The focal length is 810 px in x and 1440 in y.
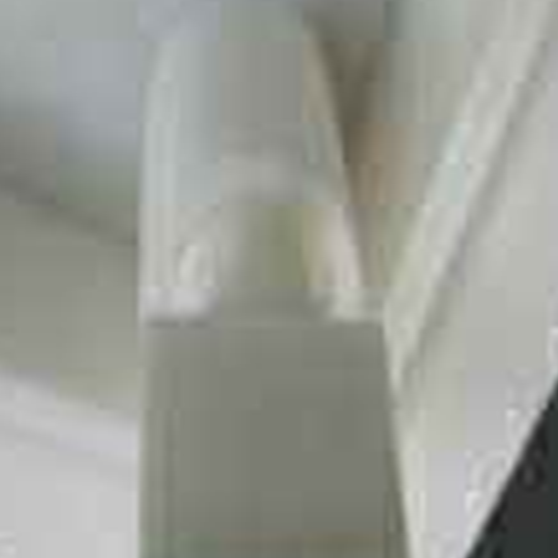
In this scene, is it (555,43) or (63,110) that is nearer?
(555,43)

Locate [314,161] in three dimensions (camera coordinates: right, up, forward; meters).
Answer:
(0.005, 0.009, 0.113)

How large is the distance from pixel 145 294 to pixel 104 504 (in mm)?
28

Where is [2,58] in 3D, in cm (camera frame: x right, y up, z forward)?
(-4.5, 2.0, 13.0)

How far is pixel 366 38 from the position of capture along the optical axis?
5.32 inches

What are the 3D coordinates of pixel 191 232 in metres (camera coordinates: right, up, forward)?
(-0.012, 0.003, 0.108)

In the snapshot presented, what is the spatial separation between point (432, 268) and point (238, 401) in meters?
0.048

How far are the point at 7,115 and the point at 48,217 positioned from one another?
12mm

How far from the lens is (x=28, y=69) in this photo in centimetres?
13.1

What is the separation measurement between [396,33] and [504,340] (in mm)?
32

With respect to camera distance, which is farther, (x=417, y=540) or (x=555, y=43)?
(x=417, y=540)

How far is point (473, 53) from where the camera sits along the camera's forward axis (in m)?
0.111

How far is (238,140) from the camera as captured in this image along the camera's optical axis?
0.111 meters

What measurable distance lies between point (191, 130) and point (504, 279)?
0.048 metres

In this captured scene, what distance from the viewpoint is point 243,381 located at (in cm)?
8.3

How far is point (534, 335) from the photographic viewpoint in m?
0.127

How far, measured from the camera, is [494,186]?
0.381ft

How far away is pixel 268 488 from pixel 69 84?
0.070 m

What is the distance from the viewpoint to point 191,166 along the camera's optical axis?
0.367 feet

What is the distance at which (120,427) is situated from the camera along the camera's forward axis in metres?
0.128
